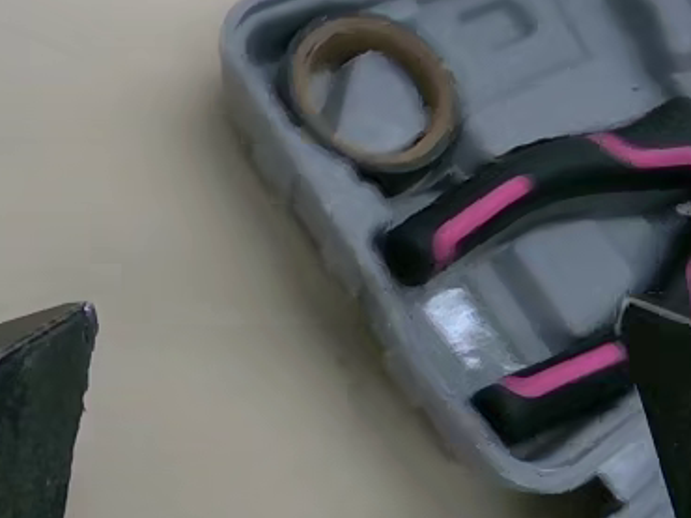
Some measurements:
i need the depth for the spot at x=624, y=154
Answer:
~17.4 cm
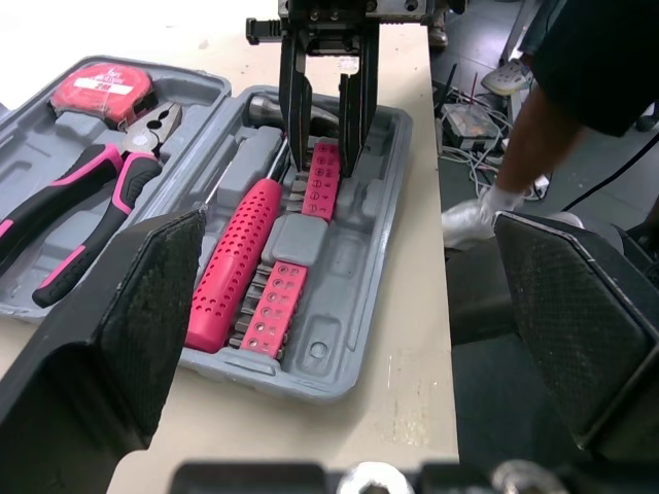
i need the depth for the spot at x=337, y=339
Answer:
~18.5 cm
